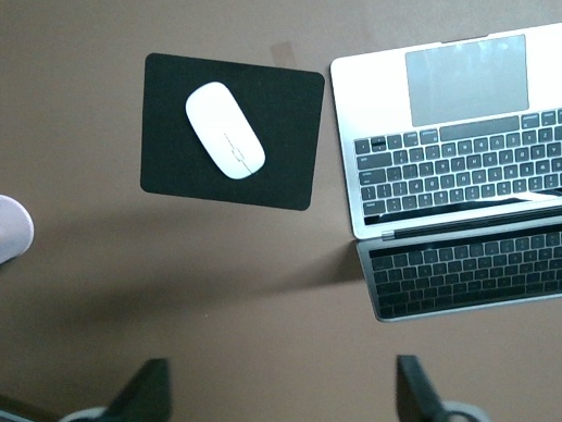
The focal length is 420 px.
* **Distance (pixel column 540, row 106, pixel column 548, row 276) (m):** 0.233
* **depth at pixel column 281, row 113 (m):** 0.488
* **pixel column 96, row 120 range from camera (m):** 0.507
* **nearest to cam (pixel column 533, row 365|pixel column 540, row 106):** pixel column 540, row 106
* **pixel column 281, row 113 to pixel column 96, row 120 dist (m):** 0.217
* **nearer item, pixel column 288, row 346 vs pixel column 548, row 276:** pixel column 548, row 276
